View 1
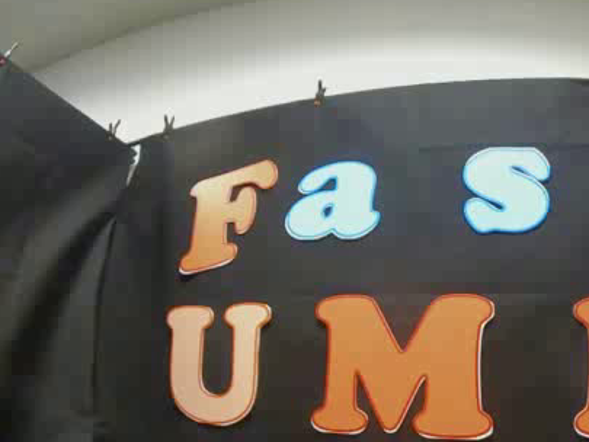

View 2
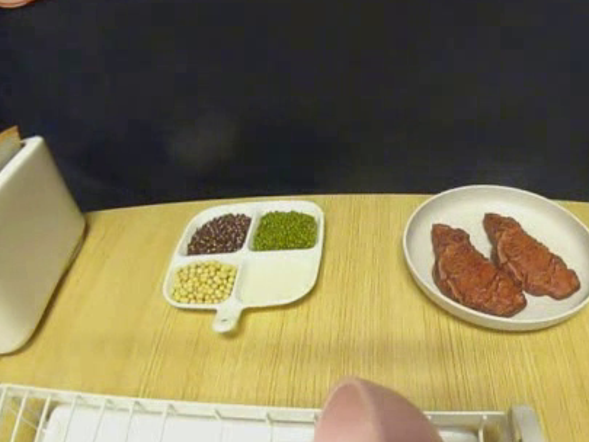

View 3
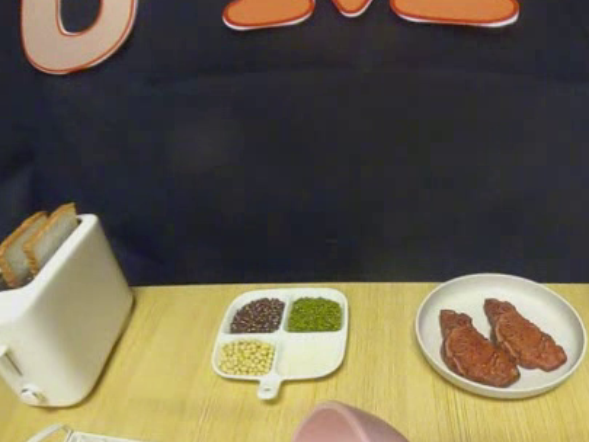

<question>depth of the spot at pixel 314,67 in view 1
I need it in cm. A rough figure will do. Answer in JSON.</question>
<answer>{"value_cm": 146}</answer>
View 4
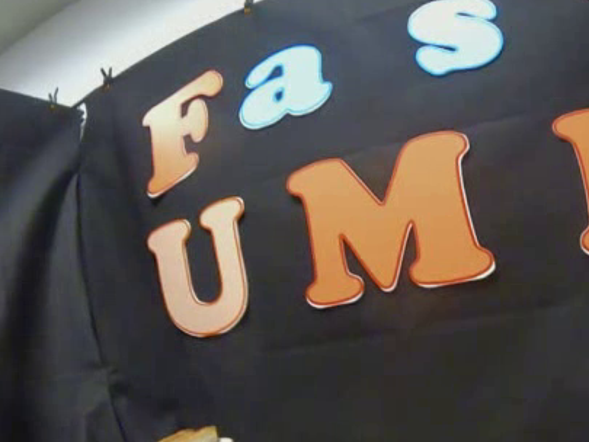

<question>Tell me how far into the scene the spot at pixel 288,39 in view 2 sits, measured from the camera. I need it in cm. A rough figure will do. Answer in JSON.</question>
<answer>{"value_cm": 50}</answer>
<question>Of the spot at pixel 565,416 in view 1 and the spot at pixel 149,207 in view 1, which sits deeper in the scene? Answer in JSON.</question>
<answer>{"value": "spot at pixel 149,207 in view 1"}</answer>
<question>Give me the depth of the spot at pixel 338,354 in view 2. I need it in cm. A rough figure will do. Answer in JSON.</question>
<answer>{"value_cm": 36}</answer>
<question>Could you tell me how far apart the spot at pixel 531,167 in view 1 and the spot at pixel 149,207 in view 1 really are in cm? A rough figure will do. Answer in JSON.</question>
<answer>{"value_cm": 98}</answer>
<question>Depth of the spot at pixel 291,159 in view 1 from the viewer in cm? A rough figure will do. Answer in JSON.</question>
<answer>{"value_cm": 117}</answer>
